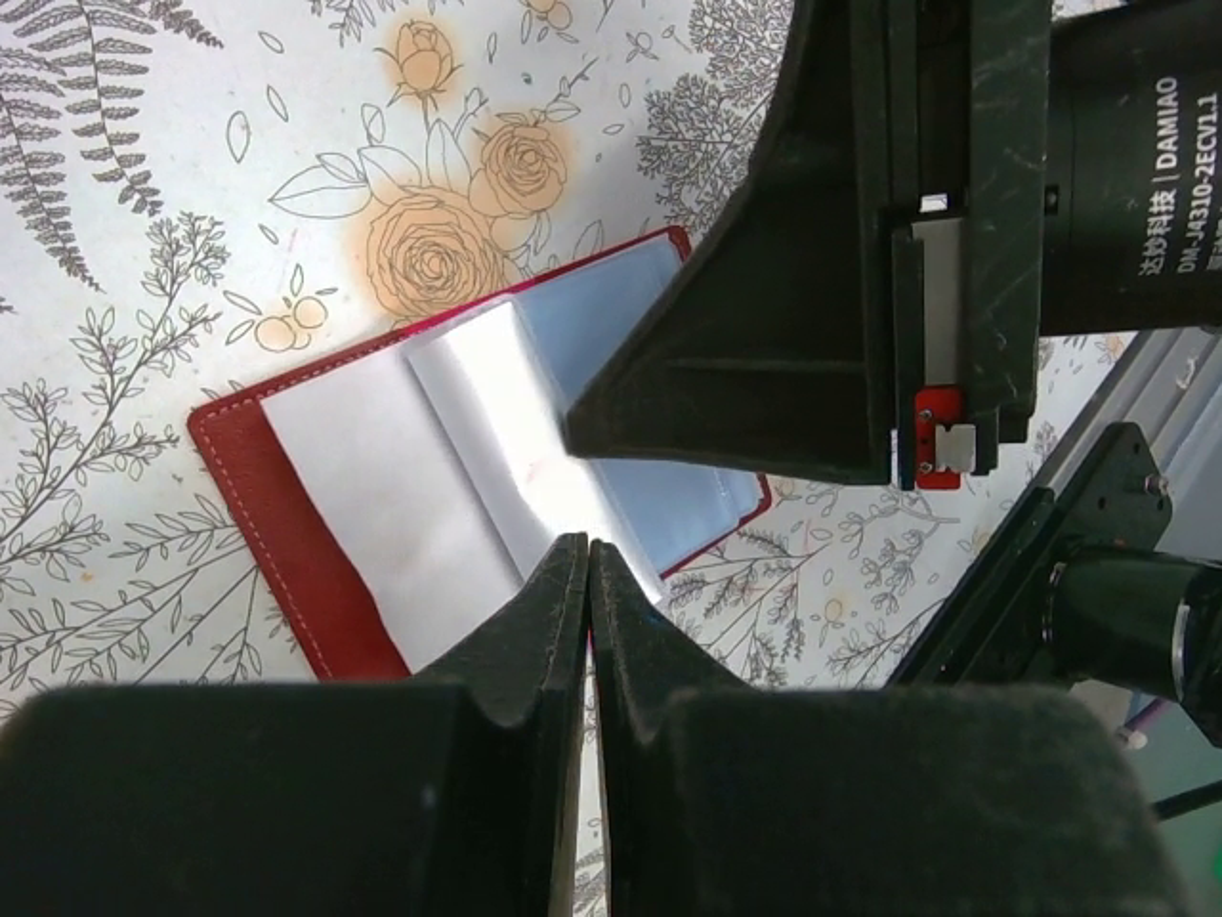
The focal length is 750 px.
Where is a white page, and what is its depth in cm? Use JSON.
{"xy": [411, 469], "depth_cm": 21.0}
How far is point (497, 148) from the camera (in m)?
0.218
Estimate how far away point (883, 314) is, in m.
0.133
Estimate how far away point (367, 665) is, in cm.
20.5
